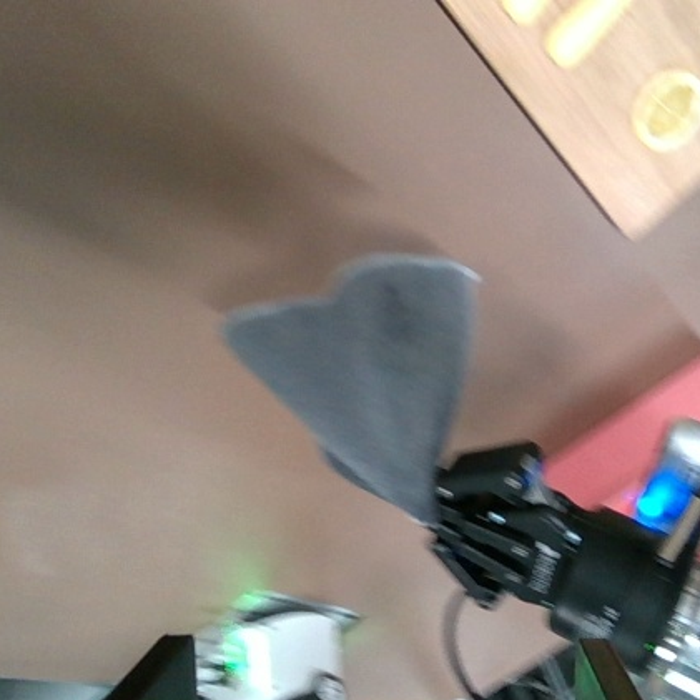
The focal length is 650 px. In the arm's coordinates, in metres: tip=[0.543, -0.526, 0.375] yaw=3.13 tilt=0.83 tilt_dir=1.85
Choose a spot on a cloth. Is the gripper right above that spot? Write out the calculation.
Cloth: pixel (374, 374)
Spot straight below the gripper: (219, 62)
Offset right in the image ≈ 0.042 m
Offset up in the image ≈ -0.124 m
Image right, in the arm's axes = (cos(yaw), sin(yaw)) = (cos(3.13), sin(3.13)) = (-1.000, 0.012)
Image up, in the arm's axes = (-sin(yaw), cos(yaw)) = (-0.012, -1.000)
Move = offset right × image right + offset up × image up = 0.042 × (-1.000, 0.012) + (-0.124) × (-0.012, -1.000) = (-0.041, 0.125) m
Goal = tip + move = (0.543, -0.526) + (-0.041, 0.125) = (0.502, -0.401) m
Length of the move = √((-0.041)² + 0.125²) = 0.132 m
Lined up (within 0.02 m)? 0.132 ≥ 0.02, so no
